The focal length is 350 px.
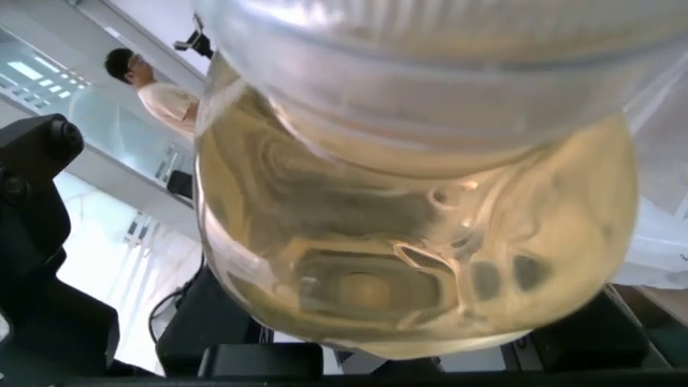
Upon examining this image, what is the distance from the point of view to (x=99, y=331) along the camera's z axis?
247 mm

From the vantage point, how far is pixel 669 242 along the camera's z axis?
1.232 feet

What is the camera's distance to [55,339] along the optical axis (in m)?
0.229

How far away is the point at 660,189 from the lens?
471 millimetres

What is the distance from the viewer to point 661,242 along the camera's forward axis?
1.244 feet

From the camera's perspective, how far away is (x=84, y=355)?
23.9cm

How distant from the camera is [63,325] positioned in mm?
233
